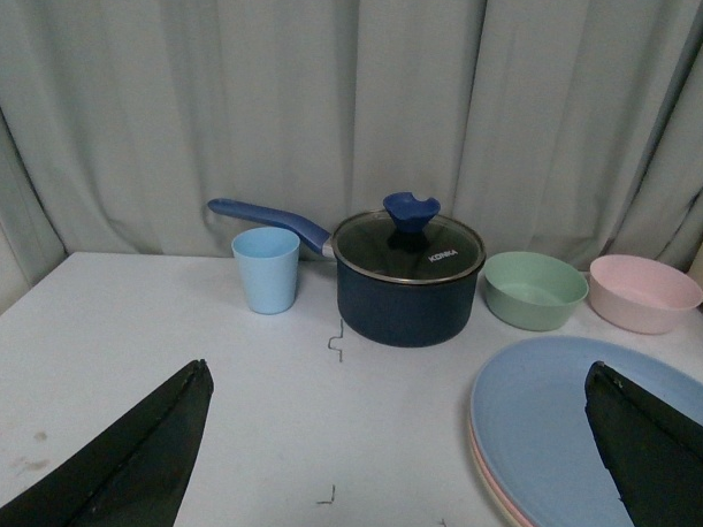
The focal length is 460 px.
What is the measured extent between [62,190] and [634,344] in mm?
720

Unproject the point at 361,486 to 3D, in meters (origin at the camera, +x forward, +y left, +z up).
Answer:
(0.352, -0.008, -0.172)

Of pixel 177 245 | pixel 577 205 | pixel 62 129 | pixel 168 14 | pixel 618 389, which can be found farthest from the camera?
pixel 177 245

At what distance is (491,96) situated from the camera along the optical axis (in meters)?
0.494

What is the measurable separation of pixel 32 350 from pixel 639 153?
711 mm

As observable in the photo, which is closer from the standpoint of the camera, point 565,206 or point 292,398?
point 292,398

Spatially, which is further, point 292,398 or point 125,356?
point 125,356

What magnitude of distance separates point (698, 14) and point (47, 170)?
74.6cm

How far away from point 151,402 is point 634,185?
63.0cm

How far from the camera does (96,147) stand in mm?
560

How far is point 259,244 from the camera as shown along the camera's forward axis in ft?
1.806

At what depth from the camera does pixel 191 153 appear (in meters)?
0.549

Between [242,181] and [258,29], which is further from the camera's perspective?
[242,181]

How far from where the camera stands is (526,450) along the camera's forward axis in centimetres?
37.6

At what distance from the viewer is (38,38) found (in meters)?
0.477

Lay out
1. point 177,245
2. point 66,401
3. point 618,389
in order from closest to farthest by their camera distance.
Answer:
point 618,389, point 66,401, point 177,245

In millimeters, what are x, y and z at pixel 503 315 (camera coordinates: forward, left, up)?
(540, -178, -62)

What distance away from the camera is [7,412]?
16.22 inches

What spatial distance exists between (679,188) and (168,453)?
64.8 centimetres

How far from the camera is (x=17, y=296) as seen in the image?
565 millimetres

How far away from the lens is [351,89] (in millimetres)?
508

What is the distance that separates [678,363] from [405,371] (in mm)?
297

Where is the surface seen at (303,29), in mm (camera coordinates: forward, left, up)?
(470, 50, 240)
